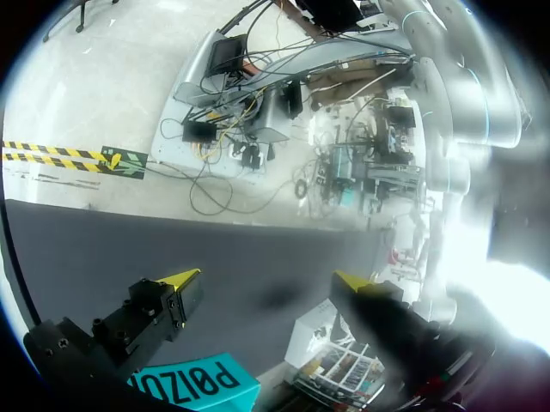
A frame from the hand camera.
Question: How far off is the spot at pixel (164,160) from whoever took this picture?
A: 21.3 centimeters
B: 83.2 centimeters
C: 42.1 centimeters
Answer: B

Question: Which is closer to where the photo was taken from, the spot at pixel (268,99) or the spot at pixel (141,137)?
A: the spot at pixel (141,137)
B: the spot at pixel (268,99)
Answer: A

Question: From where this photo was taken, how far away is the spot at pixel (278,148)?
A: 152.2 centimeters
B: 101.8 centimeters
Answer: A

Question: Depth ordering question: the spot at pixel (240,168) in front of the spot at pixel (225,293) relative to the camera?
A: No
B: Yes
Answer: A

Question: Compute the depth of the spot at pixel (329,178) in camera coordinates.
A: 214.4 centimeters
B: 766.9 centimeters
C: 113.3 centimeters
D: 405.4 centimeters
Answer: A

